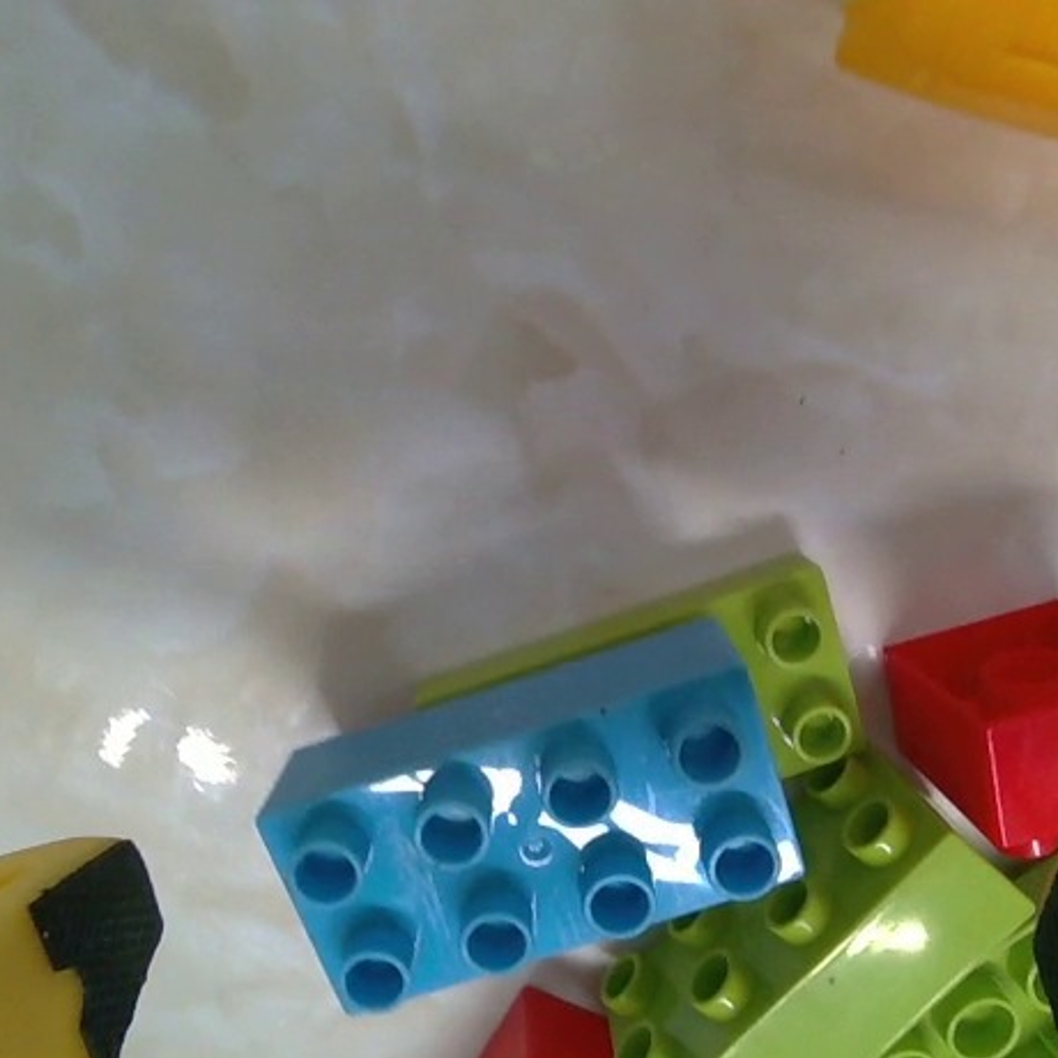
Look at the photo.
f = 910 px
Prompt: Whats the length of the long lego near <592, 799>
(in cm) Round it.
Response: 6

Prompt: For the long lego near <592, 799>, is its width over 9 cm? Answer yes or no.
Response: No

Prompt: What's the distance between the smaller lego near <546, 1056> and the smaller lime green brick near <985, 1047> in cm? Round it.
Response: 8

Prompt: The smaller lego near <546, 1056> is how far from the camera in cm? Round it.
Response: 14

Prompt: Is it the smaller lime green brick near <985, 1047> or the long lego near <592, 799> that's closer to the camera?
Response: long lego

